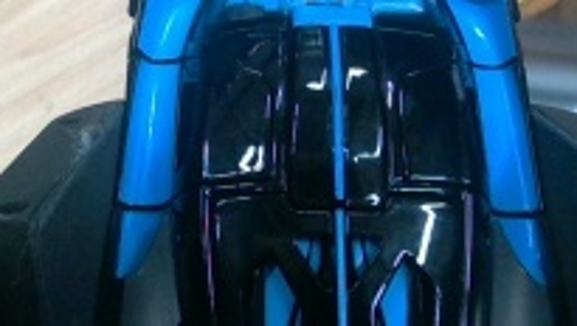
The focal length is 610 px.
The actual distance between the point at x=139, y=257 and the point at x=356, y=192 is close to three centimetres.
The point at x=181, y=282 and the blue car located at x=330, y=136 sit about three centimetres from each other.
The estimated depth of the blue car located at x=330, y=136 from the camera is eight centimetres.
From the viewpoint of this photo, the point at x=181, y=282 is eight centimetres away.
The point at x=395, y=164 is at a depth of eight centimetres.
